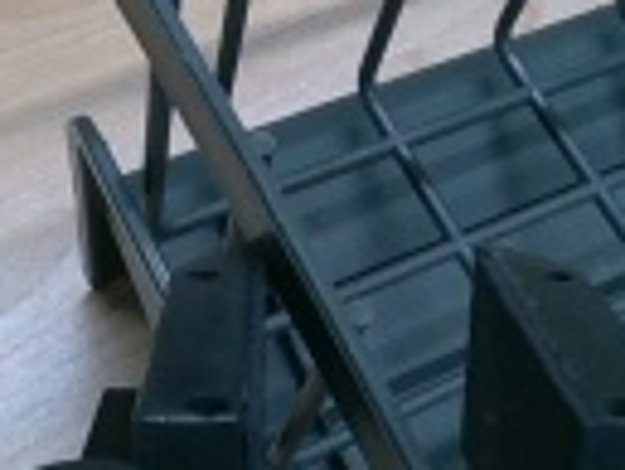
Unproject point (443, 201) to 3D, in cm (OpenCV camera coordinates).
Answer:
(2.4, -0.6, 20.0)

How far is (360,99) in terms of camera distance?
8.53 inches

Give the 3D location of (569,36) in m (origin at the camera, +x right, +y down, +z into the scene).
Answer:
(0.056, -0.043, 0.236)

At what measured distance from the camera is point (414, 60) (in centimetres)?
24.1

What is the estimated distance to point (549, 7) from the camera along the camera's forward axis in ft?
0.84

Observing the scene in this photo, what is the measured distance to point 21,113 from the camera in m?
0.22

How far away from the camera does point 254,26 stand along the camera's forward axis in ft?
0.78

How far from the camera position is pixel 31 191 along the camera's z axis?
20.9cm

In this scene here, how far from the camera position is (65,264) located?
202mm

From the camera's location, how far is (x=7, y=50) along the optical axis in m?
0.22

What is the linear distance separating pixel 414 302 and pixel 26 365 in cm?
7.2

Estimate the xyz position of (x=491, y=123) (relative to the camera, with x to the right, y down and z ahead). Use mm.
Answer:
(36, -23, 218)

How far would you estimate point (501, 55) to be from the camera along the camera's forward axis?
22.6 centimetres
